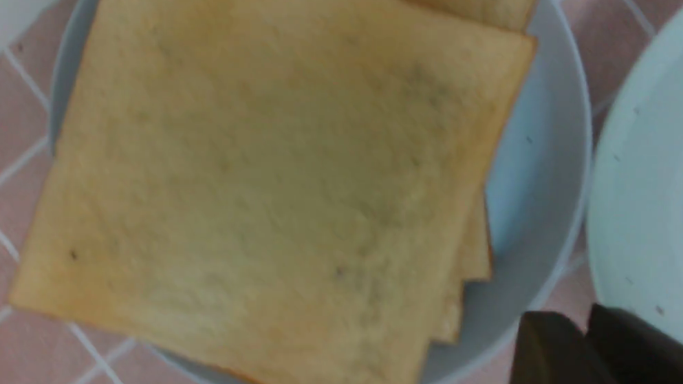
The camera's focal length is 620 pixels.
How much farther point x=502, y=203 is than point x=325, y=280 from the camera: 1.6 inches.
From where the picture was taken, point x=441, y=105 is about 7.6 inches away.
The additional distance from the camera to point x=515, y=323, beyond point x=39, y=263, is 1.4 inches.
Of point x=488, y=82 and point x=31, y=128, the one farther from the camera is point x=31, y=128.
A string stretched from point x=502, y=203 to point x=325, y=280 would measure 3.1 inches.
